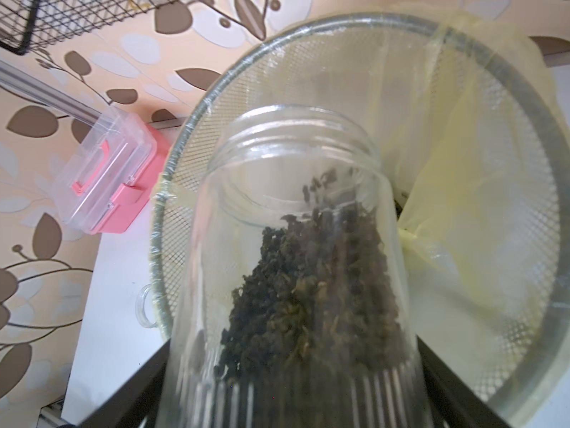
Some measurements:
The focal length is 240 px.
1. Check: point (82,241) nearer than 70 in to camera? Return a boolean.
True
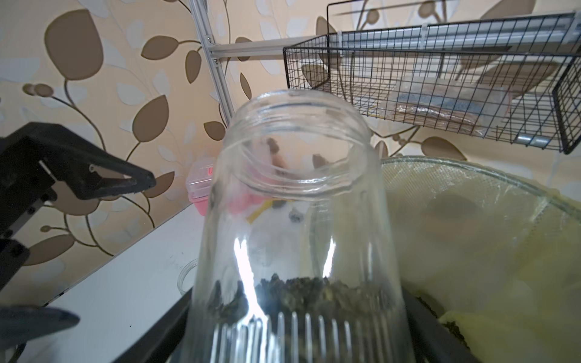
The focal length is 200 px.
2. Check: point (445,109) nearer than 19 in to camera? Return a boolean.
True
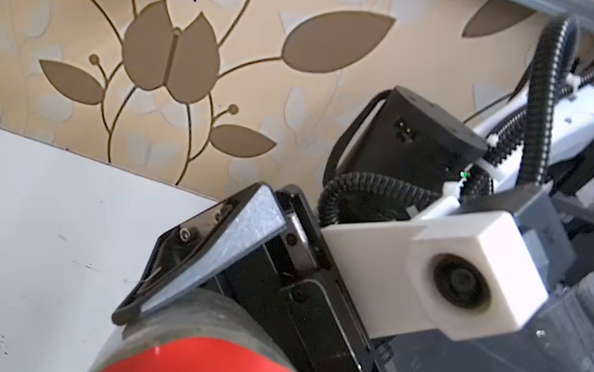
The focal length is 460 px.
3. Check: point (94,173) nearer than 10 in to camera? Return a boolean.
False
